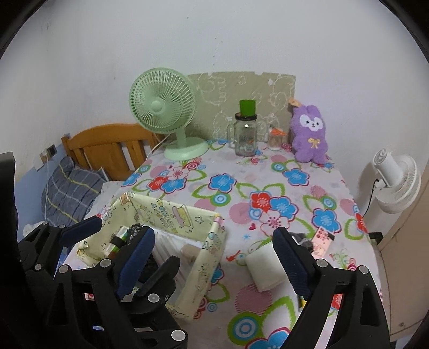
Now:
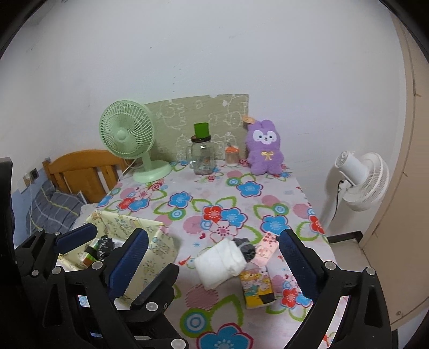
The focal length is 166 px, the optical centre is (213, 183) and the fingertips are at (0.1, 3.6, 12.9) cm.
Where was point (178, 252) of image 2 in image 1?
[225, 245]
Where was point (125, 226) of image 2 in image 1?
[165, 214]
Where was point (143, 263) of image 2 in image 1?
[199, 267]
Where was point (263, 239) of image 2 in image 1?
[317, 235]
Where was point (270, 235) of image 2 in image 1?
[323, 231]
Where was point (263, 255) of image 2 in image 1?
[318, 253]
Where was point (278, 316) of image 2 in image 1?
[327, 319]
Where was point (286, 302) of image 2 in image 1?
[335, 304]
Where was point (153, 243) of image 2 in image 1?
[210, 240]
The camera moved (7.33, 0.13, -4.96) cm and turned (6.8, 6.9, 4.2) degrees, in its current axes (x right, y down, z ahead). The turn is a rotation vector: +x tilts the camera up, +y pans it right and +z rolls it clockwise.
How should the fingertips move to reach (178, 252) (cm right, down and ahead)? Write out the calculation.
Same point in image 1: (225, 245)
Lens distortion: too large to triangulate
Estimated depth ≈ 33.3 cm
Right of the camera ≈ -7.6 cm
Down from the camera ≈ 14.9 cm
Offset = (right, down, depth) - fingertips = (-7.6, 14.9, 33.3) - (0.1, 3.6, 12.9) = (-7.7, 11.3, 20.4) cm
Between the fingers? no
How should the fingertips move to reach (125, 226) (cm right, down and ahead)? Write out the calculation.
Same point in image 1: (165, 214)
Lens distortion: too large to triangulate
Estimated depth ≈ 30.3 cm
Right of the camera ≈ -18.2 cm
Down from the camera ≈ 9.0 cm
Offset = (right, down, depth) - fingertips = (-18.2, 9.0, 30.3) - (0.1, 3.6, 12.9) = (-18.3, 5.4, 17.4) cm
Between the fingers? no
